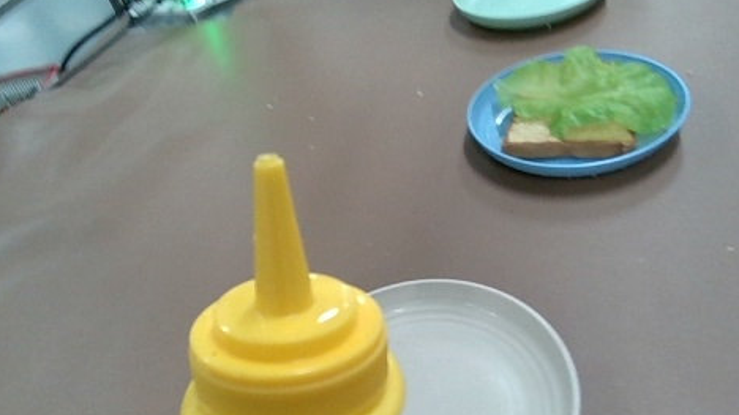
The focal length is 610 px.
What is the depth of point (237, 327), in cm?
10.9
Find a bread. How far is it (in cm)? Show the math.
Location: (529, 139)
Edges: (506, 137), (635, 145)
Size in pixels = √((635 - 506)² + (145 - 137)²) = 129 px
Real size ≈ 11.2 cm
Depth = focal length × real size / size in pixels = 610 × 11.2 / 129 = 53.0 cm
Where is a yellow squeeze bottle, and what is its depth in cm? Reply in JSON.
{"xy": [294, 398], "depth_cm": 10.4}
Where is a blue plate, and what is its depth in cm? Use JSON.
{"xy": [487, 119], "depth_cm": 60.3}
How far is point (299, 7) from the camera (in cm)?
96.7
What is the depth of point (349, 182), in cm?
61.7
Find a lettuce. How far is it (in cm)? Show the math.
Location: (581, 90)
Edges: (498, 96), (670, 87)
Size in pixels = √((670 - 498)² + (96 - 87)²) = 172 px
Real size ≈ 15.5 cm
Depth = focal length × real size / size in pixels = 610 × 15.5 / 172 = 55.0 cm
